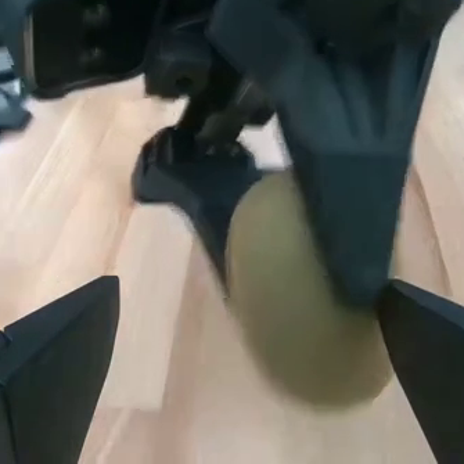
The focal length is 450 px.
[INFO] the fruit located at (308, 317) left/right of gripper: Right.
